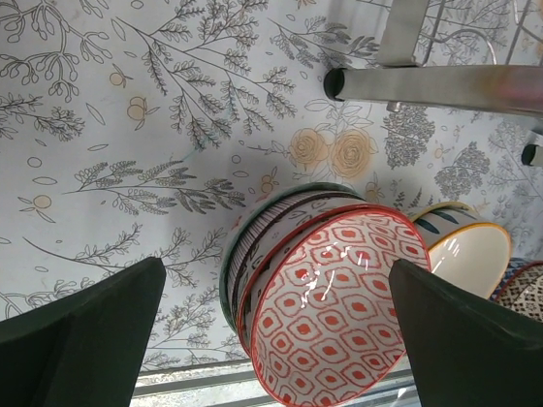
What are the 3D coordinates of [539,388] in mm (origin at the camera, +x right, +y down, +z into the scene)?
(45, 31, 61)

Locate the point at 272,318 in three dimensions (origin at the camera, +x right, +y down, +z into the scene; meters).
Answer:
(0.001, 0.070, 0.229)

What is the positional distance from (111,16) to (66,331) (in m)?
0.18

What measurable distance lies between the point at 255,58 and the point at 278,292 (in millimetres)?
150

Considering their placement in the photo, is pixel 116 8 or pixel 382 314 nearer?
pixel 116 8

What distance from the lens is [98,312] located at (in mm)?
96

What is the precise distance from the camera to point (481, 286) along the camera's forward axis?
0.31m

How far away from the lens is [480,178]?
1.230ft

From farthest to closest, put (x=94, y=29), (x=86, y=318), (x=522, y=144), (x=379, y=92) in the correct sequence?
(x=522, y=144) → (x=379, y=92) → (x=94, y=29) → (x=86, y=318)

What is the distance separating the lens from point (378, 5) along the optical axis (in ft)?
0.89

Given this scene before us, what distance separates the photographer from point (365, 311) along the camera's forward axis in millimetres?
248

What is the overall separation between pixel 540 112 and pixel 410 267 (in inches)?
3.67

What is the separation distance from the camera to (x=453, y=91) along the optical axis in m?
0.18

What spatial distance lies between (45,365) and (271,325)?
16.4 centimetres

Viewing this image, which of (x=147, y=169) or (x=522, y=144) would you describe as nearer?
(x=147, y=169)

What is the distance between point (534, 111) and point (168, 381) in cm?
28.9

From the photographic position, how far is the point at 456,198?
1.206 feet

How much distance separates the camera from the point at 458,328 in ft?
0.29

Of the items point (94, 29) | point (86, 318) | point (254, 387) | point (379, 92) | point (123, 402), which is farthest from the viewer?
point (254, 387)

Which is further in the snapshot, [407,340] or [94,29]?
[94,29]

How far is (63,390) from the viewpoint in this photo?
0.08m

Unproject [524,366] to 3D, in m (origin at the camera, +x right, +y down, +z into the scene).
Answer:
(0.045, 0.029, 0.064)

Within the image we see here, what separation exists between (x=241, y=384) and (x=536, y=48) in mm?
417
